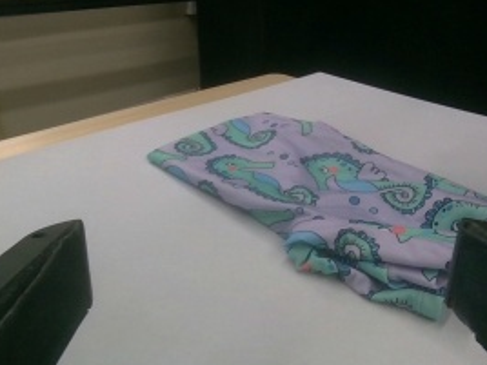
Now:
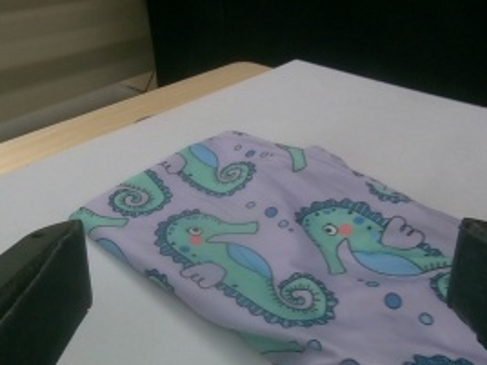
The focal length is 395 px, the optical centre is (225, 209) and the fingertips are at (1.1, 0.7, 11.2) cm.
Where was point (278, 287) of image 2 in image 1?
[283, 192]
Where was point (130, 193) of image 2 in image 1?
[189, 143]
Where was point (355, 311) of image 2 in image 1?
[329, 203]
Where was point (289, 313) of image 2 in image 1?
[287, 199]
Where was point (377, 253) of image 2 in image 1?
[351, 181]
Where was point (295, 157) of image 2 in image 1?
[304, 126]
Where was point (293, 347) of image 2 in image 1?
[287, 216]
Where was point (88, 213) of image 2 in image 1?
[160, 152]
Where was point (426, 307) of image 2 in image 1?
[375, 205]
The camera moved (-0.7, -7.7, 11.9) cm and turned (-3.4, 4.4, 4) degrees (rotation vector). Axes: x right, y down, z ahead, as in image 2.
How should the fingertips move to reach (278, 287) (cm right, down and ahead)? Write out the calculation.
In image 1: (283, 192)
Lens distortion: small
With the camera's turn undone = (283, 192) rotated by (3.4, -4.4, -4) degrees = (250, 166)
Shift in y = 166 - 287 = -121 px
Pixels from centre = 166 - 209 = -43 px
Depth = (focal length * move down - pixels from centre * move ahead) / shift = (395 * (-7.7) - (-43) * 11.9) / (-121) = (-3041.5 - (-511.7)) / (-121) = -2529.8 / (-121) = 20.9 cm
Right of the camera = (x - centre x) * depth / focal length = (278 - 225) * 20.9 / 395 = 2.8 cm
Down from the camera = (y - centre y) * depth / focal length = (287 - 209) * 20.9 / 395 = 4.1 cm
From the fingertips = (right, down, depth) - fingertips = (2.8, 4.1, 20.9) - (1.1, 0.7, 11.2) = (1.7, 3.4, 9.7) cm
Between the fingers? no
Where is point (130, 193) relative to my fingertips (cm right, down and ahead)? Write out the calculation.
In image 1: (189, 143)
Lens distortion: small
With the camera's turn undone = (189, 143) rotated by (3.4, -4.4, -4) degrees = (152, 122)
Shift in y = 122 - 193 = -71 px
Pixels from centre = 122 - 209 = -87 px
Depth = (focal length * move down - pixels from centre * move ahead) / shift = (395 * (-7.7) - (-87) * 11.9) / (-71) = (-3041.5 - (-1035.3)) / (-71) = -2006.2 / (-71) = 28.3 cm
Right of the camera = (x - centre x) * depth / focal length = (130 - 225) * 28.3 / 395 = -6.8 cm
Down from the camera = (y - centre y) * depth / focal length = (193 - 209) * 28.3 / 395 = -1.1 cm
From the fingertips = (right, down, depth) - fingertips = (-6.8, -1.1, 28.3) - (1.1, 0.7, 11.2) = (-7.9, -1.8, 17.1) cm
Between the fingers? no
